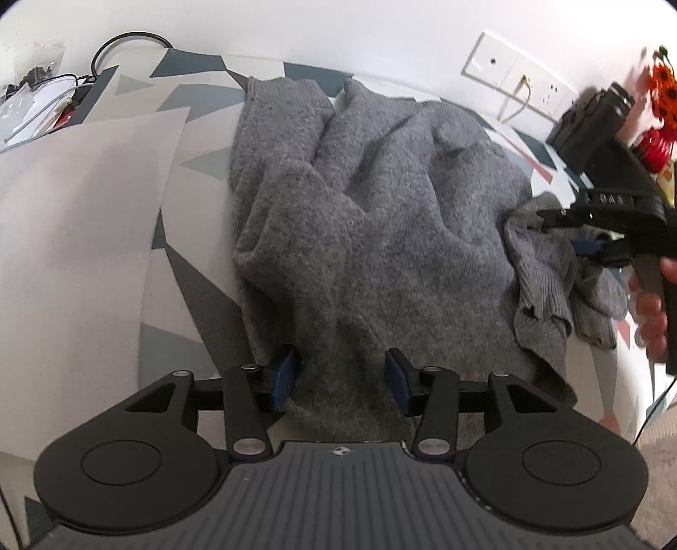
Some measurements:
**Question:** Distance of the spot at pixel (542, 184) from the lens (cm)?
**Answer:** around 41.5 cm

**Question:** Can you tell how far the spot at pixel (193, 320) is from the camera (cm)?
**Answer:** around 16.4 cm

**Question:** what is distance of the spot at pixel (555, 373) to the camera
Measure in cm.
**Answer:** around 18.0 cm

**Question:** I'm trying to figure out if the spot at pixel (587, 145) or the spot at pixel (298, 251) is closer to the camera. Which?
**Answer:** the spot at pixel (298, 251)

